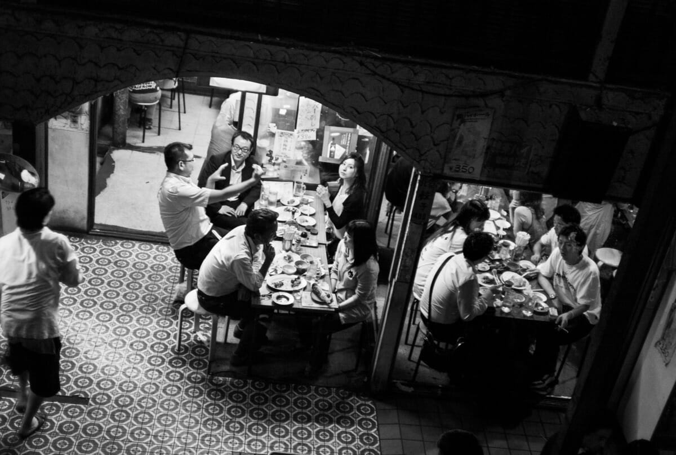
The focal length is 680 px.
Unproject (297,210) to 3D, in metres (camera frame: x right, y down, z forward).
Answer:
(-0.55, -0.24, 9.30)

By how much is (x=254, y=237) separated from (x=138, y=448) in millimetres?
2405

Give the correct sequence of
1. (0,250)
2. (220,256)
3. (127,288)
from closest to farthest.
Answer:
(0,250), (220,256), (127,288)

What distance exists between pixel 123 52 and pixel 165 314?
146 inches

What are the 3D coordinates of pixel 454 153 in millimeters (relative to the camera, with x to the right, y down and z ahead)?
(1152, -733, 6738)

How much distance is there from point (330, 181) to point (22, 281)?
5.28 meters

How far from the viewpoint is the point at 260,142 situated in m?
10.4

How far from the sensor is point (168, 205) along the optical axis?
8.15 metres

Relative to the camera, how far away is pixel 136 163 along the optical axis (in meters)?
12.0

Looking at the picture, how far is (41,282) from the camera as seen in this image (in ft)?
20.0

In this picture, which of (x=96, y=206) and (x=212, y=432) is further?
(x=96, y=206)

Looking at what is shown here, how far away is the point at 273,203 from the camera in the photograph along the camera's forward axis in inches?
369

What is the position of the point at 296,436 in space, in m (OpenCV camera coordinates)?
(-0.44, 2.22, 7.27)

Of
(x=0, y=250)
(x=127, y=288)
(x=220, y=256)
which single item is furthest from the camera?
(x=127, y=288)

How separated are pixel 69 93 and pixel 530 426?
240 inches

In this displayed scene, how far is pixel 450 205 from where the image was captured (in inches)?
396

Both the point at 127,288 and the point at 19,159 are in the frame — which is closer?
the point at 19,159

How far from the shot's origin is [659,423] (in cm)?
732

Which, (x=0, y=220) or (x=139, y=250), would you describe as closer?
(x=0, y=220)

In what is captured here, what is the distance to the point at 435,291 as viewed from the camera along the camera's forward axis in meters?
7.67

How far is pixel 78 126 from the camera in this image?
9.09m

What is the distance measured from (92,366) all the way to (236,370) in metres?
1.61

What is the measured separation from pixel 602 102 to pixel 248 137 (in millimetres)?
4588
